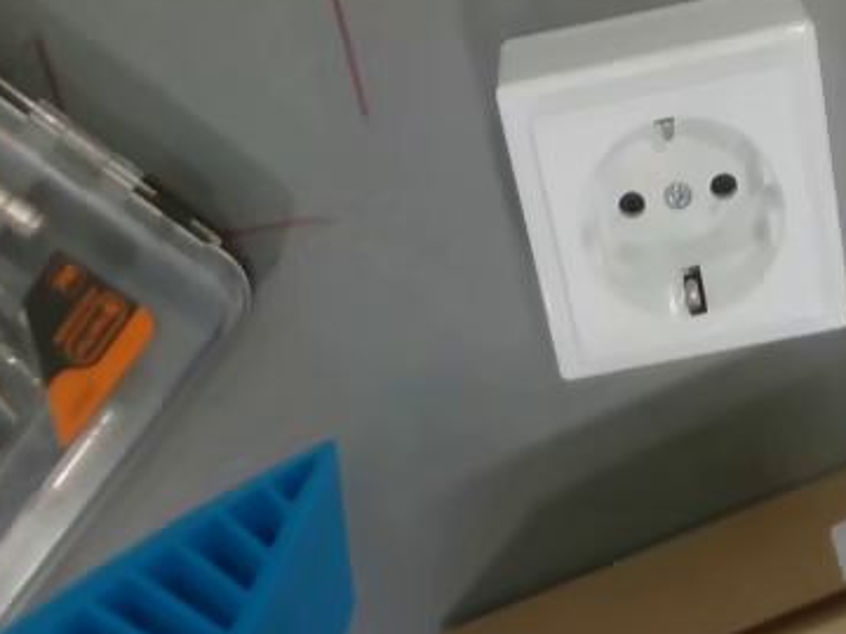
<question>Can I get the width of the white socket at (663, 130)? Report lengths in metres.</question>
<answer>About 0.059 metres across.</answer>
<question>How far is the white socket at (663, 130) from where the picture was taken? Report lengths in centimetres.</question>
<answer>The white socket at (663, 130) sits about 27.3 centimetres away.</answer>
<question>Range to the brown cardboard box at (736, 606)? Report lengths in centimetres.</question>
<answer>31.5 centimetres.</answer>
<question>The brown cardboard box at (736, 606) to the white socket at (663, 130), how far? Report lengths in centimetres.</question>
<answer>roughly 10.6 centimetres</answer>
